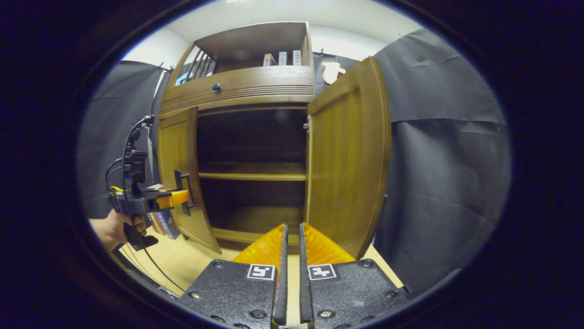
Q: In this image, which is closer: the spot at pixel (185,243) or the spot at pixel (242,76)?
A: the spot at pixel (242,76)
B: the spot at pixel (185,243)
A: A
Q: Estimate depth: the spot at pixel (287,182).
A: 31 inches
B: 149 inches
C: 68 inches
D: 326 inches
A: A
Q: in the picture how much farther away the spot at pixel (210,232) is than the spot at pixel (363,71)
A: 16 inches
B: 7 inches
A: B
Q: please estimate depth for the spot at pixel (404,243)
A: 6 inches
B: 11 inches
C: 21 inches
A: C
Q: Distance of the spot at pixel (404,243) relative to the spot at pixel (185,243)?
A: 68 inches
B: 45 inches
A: B
